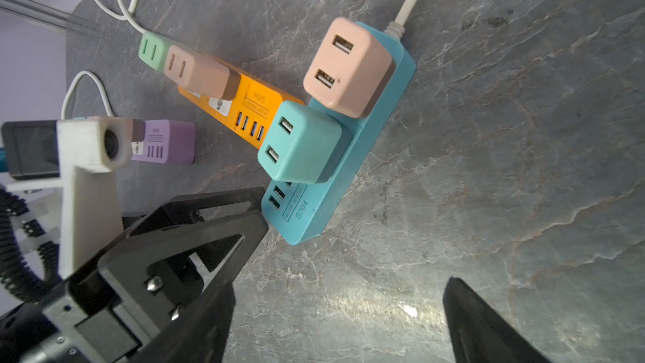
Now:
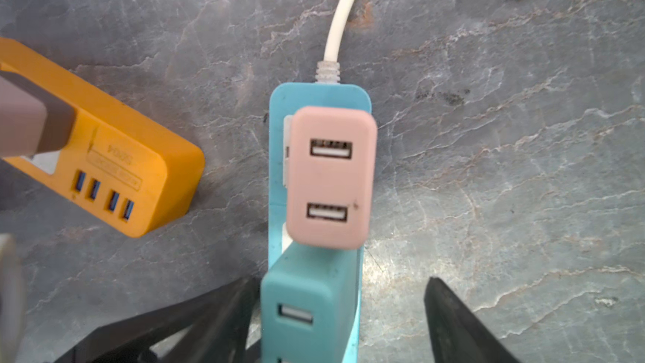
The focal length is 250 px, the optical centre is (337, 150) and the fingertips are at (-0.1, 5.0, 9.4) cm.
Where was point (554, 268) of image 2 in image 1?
out of view
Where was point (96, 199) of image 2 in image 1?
[246, 128]
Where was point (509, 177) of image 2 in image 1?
[569, 80]
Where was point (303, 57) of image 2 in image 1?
[371, 22]
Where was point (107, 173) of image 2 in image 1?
[252, 110]
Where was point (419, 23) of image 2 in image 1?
out of view
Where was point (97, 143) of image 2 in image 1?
[249, 93]
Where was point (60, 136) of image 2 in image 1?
[232, 91]
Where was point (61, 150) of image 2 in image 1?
[232, 100]
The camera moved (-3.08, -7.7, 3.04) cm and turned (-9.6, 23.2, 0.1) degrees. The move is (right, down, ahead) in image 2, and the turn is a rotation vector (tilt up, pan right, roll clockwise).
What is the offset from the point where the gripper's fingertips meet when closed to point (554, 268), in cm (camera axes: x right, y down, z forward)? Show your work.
Same point in image 1: out of view, so can't triangulate
Depth ≈ 14.2 cm
Right of the camera ≈ 12.4 cm
Down from the camera ≈ 6.3 cm
From the fingertips = (right, down, depth) − fingertips = (12.4, 6.3, 14.2) − (-0.1, 5.0, 9.4) = (12.5, 1.3, 4.8) cm
Between the fingers? no
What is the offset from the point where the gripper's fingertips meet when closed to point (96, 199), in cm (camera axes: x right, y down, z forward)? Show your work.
Same point in image 1: (246, 128)
Lens distortion: small
Corrected for the turn = (246, 128) rotated by (9.6, -23.2, -0.1) degrees = (95, 71)
Shift in y = 71 − 199 = -128 px
Pixels from centre = 71 − 150 = -79 px
Depth = (focal length × move down − pixels from centre × move ahead) / shift = (250 × (-7.7) − (-79) × 3.04) / (-128) = (-1925 − (-240.16)) / (-128) = -1684.84 / (-128) = 13.2 cm
Right of the camera ≈ -12.8 cm
Down from the camera ≈ 2.4 cm
From the fingertips = (right, down, depth) − fingertips = (-12.8, 2.4, 13.2) − (-0.1, 5.0, 9.4) = (-12.7, -2.6, 3.8) cm
Between the fingers? no
